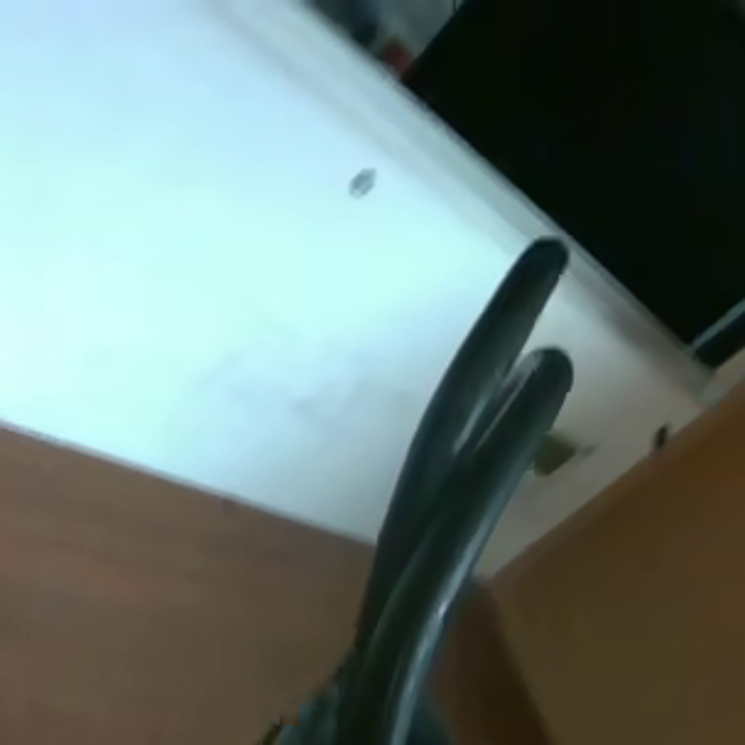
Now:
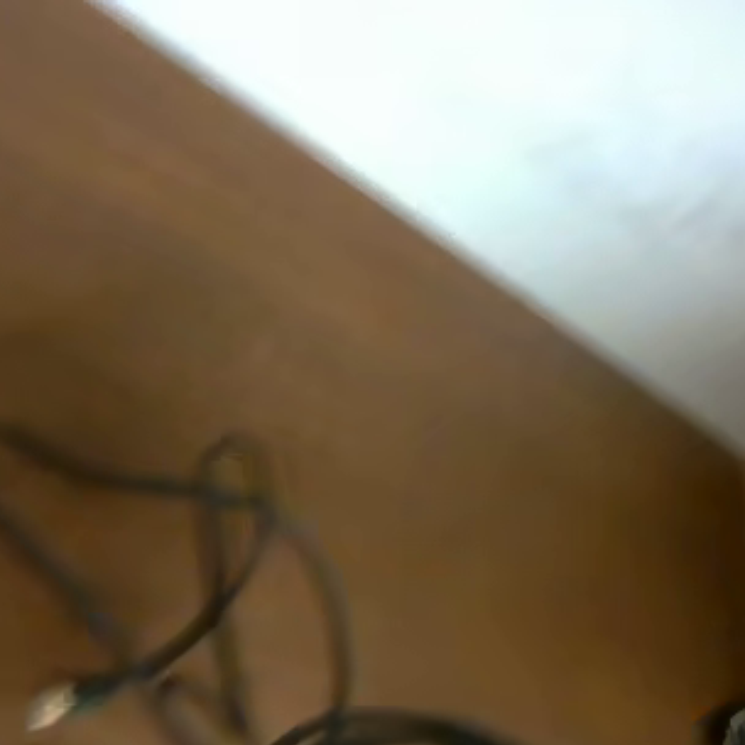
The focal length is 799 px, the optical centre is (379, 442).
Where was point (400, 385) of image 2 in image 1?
[114, 622]
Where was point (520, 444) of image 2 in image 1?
[254, 641]
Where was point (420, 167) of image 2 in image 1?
[93, 410]
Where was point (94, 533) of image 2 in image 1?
out of view
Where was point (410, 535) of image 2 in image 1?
out of view
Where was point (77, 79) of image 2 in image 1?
out of view
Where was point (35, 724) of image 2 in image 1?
out of view
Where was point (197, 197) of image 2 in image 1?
out of view
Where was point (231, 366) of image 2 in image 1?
out of view
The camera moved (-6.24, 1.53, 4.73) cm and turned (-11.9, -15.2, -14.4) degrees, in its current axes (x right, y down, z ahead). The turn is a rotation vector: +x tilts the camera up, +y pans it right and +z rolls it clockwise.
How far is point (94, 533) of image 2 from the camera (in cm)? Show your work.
In image 1: out of view, so can't triangulate
Estimated depth ≈ 39.7 cm
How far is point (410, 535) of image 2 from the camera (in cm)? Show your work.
In image 1: out of view, so can't triangulate
Estimated depth ≈ 54.6 cm
